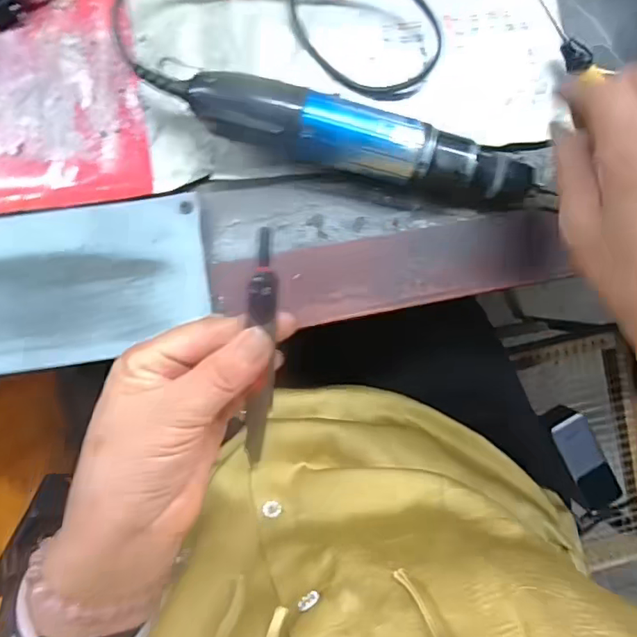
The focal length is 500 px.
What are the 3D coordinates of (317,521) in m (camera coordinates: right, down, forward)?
(0.000, 0.130, 0.326)

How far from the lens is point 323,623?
0.777 feet

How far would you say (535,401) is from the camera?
1.005 metres

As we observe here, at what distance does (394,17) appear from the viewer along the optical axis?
1.030 ft

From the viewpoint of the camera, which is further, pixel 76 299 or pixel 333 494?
pixel 333 494

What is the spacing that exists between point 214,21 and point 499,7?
186 millimetres

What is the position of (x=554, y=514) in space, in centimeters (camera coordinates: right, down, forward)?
(18.7, 15.5, 39.9)

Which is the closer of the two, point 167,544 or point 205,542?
point 167,544

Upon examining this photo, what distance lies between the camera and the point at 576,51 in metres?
0.302

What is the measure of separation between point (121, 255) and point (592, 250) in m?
0.262

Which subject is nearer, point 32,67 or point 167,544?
point 167,544

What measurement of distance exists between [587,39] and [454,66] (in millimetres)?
91

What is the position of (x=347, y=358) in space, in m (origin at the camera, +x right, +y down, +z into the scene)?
(0.030, 0.040, 0.511)

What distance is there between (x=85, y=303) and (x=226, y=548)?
169 millimetres

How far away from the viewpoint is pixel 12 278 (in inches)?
11.76

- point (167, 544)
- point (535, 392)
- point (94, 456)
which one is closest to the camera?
point (94, 456)

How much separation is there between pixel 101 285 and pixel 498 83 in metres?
0.288

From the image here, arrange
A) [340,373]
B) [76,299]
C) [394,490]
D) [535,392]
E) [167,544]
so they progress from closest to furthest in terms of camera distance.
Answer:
[167,544], [76,299], [394,490], [340,373], [535,392]

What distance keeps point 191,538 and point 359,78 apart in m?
0.306

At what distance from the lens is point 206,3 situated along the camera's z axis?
309 mm

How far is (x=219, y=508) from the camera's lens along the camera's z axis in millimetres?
330

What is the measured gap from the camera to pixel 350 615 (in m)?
0.237

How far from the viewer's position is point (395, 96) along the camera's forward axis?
320 mm
